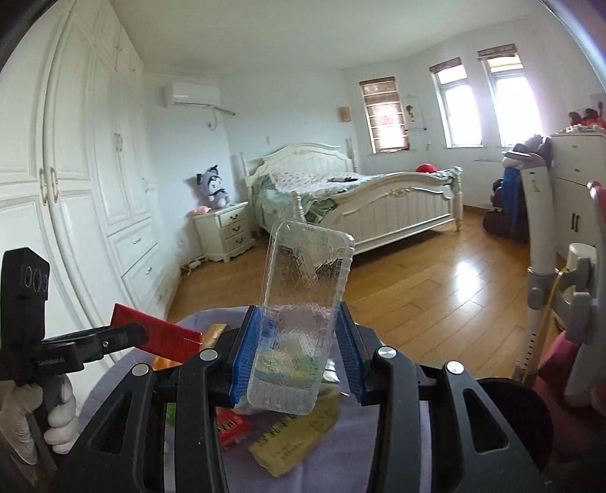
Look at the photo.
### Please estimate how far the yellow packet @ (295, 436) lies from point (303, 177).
3.35 m

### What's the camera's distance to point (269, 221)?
2.53 m

